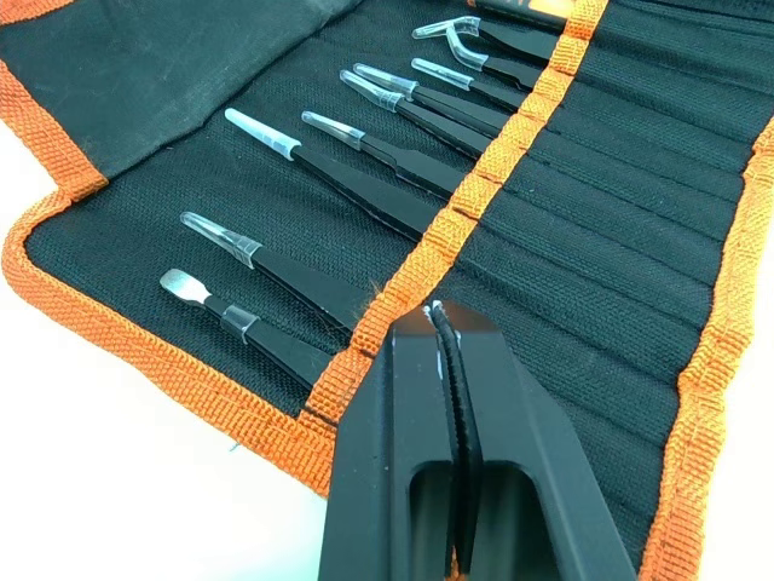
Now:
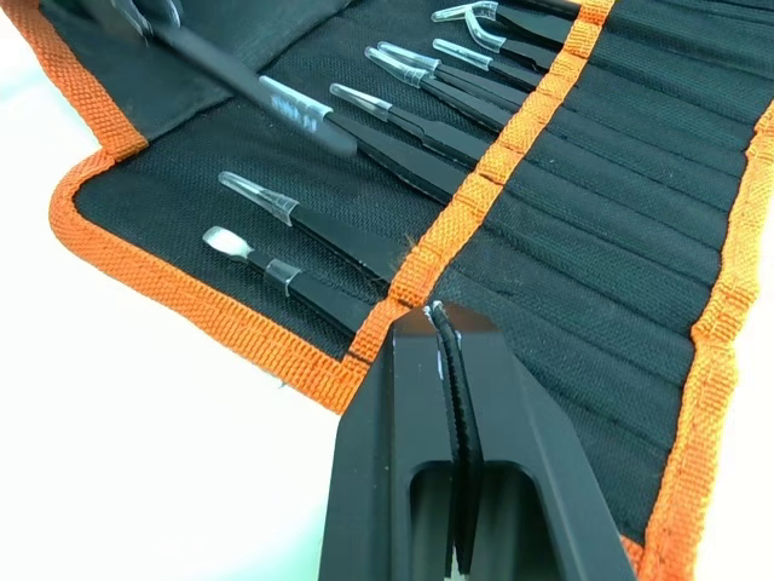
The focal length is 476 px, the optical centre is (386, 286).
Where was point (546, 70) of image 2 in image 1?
[529, 89]
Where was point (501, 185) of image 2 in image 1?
[475, 220]
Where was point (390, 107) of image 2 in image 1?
[362, 135]
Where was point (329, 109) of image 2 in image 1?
[297, 142]
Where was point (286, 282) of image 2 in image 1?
[242, 330]
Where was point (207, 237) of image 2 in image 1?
[164, 281]
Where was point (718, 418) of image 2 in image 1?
[704, 482]
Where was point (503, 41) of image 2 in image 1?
[485, 59]
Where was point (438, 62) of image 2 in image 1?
[415, 84]
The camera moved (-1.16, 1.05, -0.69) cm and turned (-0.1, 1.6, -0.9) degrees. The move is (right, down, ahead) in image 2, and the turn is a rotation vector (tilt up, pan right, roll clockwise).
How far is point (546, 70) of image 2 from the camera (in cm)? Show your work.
In image 1: (529, 89)
Lens distortion: small
Corrected for the turn = (529, 89) rotated by (0.1, -1.6, 0.9) degrees = (518, 92)
Disparity in x = 518 - 546 = -28 px
Pixels from centre = 518 - 386 = 132 px
Depth = (focal length * move right - pixels from centre * move ahead) / disparity = (476 * (-1.16) - 132 * (-0.69)) / (-28) = (-552.16 - (-91.08)) / (-28) = -461.08 / (-28) = 16.5 cm
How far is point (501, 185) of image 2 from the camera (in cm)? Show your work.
In image 1: (475, 220)
Lens distortion: small
Corrected for the turn = (475, 220) rotated by (0.1, -1.6, 0.9) degrees = (462, 221)
Disparity in x = 462 - 501 = -39 px
Pixels from centre = 462 - 386 = 76 px
Depth = (focal length * move right - pixels from centre * move ahead) / disparity = (476 * (-1.16) - 76 * (-0.69)) / (-39) = (-552.16 - (-52.44)) / (-39) = -499.72 / (-39) = 12.8 cm
